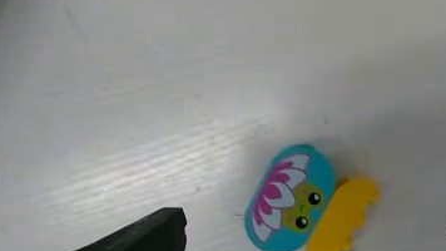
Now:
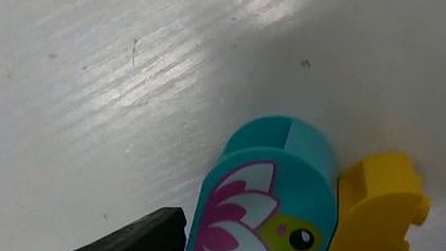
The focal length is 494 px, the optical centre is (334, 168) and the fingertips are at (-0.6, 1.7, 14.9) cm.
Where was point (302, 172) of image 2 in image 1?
[322, 162]
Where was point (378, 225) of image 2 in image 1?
[353, 198]
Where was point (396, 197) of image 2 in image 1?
[364, 184]
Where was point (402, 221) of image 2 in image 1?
[365, 198]
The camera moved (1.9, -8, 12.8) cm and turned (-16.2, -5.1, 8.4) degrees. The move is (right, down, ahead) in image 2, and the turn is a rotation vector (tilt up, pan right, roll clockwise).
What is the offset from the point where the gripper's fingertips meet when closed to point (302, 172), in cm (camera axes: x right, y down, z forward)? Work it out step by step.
Same point in image 1: (322, 162)
Lens distortion: small
Corrected for the turn = (322, 162) rotated by (16.2, 5.1, -8.4) degrees = (355, 17)
Parallax in y = 17 - 172 = -155 px
Pixels from centre = 17 - 168 = -151 px
Depth = (focal length * move down - pixels from centre * move ahead) / parallax = (494 * (-8) - (-151) * 12.8) / (-155) = (-3952 - (-1932.8)) / (-155) = -2019.2 / (-155) = 13.0 cm
Right of the camera = (x - centre x) * depth / focal length = (302 - 334) * 13.0 / 494 = -0.8 cm
Down from the camera = (y - centre y) * depth / focal length = (172 - 168) * 13.0 / 494 = 0.1 cm
From the fingertips = (right, down, depth) - fingertips = (-0.8, 0.1, 13.0) - (-0.6, 1.7, 14.9) = (-0.2, -1.6, -1.9) cm
Would closing now pinch that exact spot? no
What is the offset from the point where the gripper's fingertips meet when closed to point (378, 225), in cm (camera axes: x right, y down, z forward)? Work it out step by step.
Same point in image 1: (353, 198)
Lens distortion: small
Corrected for the turn = (353, 198) rotated by (16.2, 5.1, -8.4) degrees = (392, 50)
Parallax in y = 50 - 225 = -175 px
Pixels from centre = 50 - 168 = -118 px
Depth = (focal length * move down - pixels from centre * move ahead) / parallax = (494 * (-8) - (-118) * 12.8) / (-175) = (-3952 - (-1510.4)) / (-175) = -2441.6 / (-175) = 14.0 cm
Right of the camera = (x - centre x) * depth / focal length = (378 - 334) * 14.0 / 494 = 1.2 cm
Down from the camera = (y - centre y) * depth / focal length = (225 - 168) * 14.0 / 494 = 1.6 cm
From the fingertips = (right, down, depth) - fingertips = (1.2, 1.6, 14.0) - (-0.6, 1.7, 14.9) = (1.8, -0.1, -0.9) cm
Would closing now pinch that exact spot? yes
